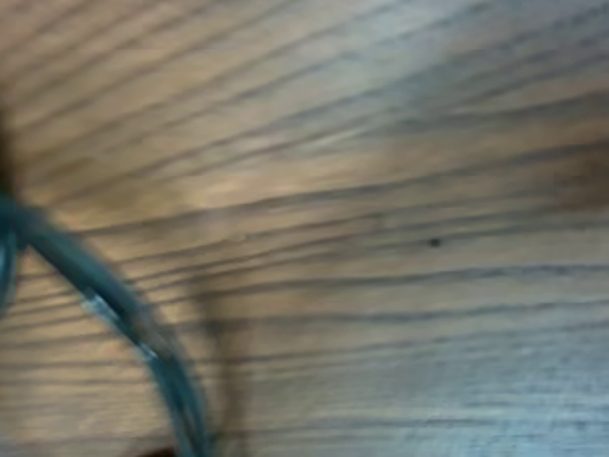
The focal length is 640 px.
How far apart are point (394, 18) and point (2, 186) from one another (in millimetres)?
122

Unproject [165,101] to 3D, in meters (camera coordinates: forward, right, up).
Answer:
(0.163, -0.036, 0.032)

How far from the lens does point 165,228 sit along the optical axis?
0.172m

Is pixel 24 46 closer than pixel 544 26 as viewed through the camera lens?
No

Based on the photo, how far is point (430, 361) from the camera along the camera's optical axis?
158 mm

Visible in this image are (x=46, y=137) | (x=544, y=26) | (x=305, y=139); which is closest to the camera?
(x=544, y=26)

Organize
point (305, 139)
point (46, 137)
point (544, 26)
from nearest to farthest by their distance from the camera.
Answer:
point (544, 26), point (305, 139), point (46, 137)

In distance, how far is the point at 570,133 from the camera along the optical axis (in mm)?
137

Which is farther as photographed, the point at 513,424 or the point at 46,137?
the point at 46,137

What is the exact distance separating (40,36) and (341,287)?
10.4 cm

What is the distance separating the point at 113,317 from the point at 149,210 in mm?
35

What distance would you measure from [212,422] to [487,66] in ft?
0.392

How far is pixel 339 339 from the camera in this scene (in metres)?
0.164

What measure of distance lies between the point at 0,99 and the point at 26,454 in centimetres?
12.0

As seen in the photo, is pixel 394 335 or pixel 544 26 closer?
pixel 544 26

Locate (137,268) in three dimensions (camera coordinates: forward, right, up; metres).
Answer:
(0.178, -0.047, -0.011)

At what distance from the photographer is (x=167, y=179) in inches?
6.63

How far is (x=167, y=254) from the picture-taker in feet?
0.571

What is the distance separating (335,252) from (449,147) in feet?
0.120

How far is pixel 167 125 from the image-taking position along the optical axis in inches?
6.49

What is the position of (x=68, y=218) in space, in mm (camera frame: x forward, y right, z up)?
(182, -68, 3)

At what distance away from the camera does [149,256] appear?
0.176m

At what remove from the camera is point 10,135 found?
0.594 feet
